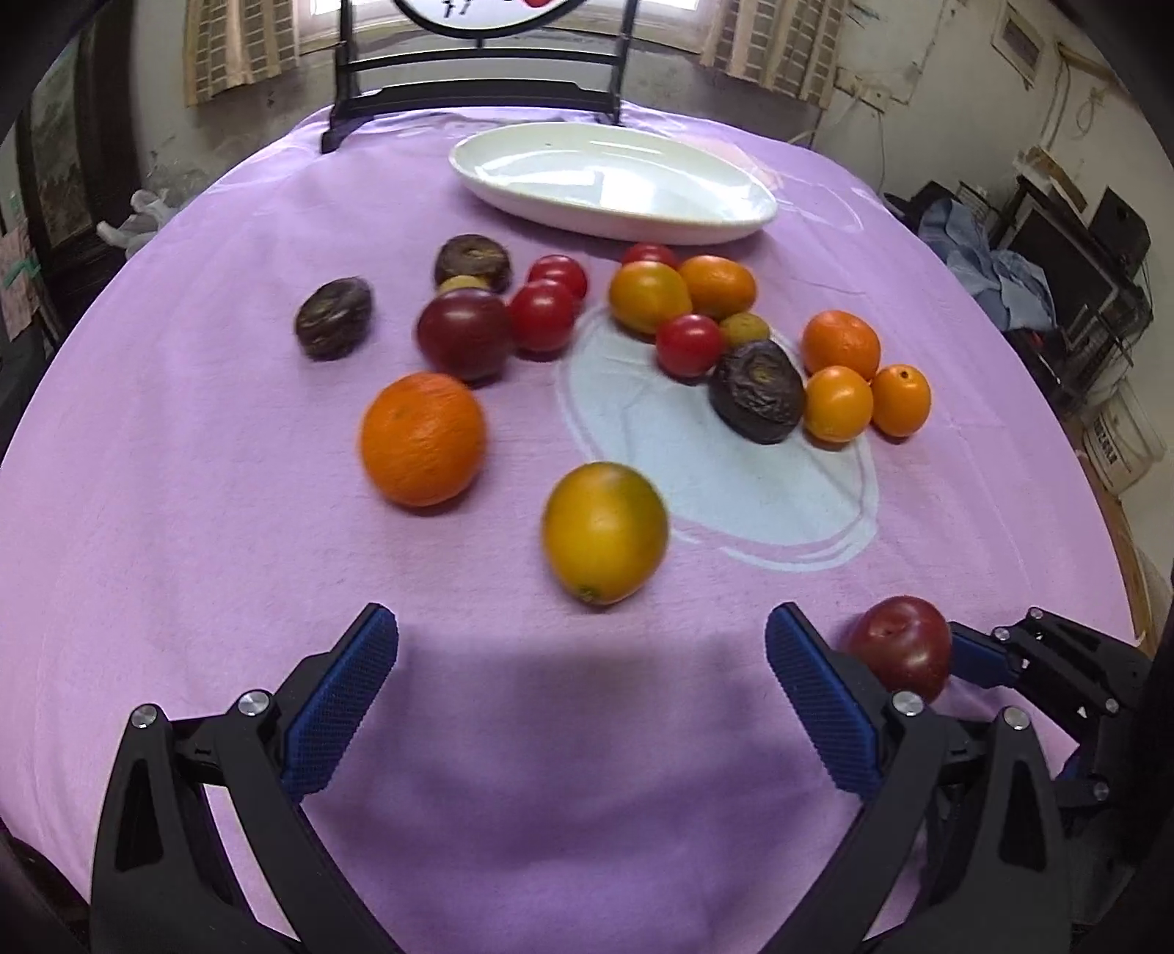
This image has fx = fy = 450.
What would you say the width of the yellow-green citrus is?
3.8 centimetres
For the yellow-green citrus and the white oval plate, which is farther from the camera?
the white oval plate
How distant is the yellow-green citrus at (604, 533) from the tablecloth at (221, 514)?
14.4 centimetres
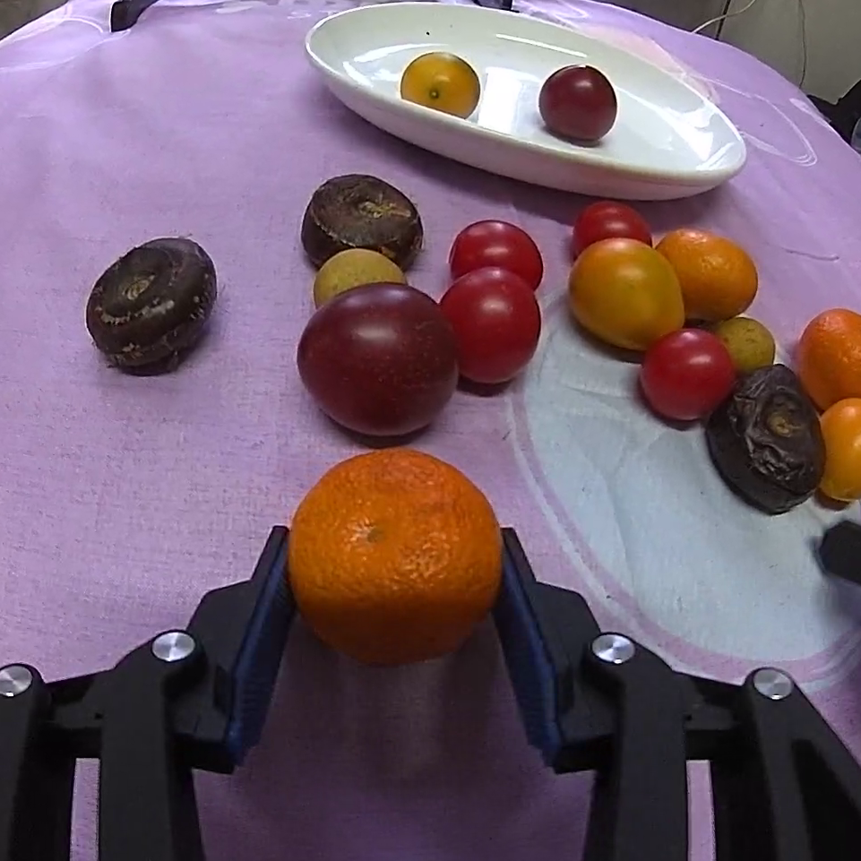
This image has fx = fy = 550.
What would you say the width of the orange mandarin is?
4.2 centimetres
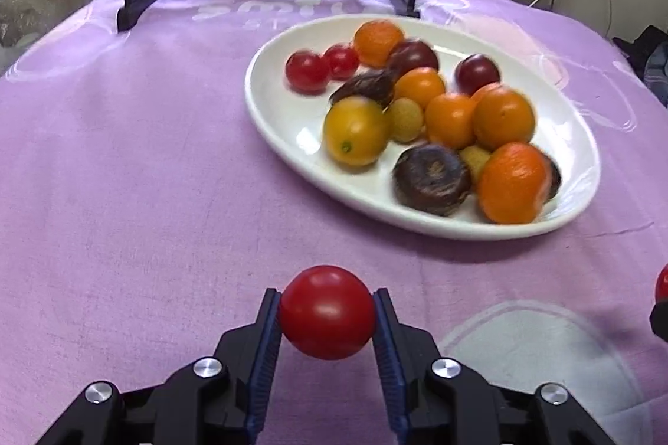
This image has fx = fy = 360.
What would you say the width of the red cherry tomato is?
3.0 centimetres
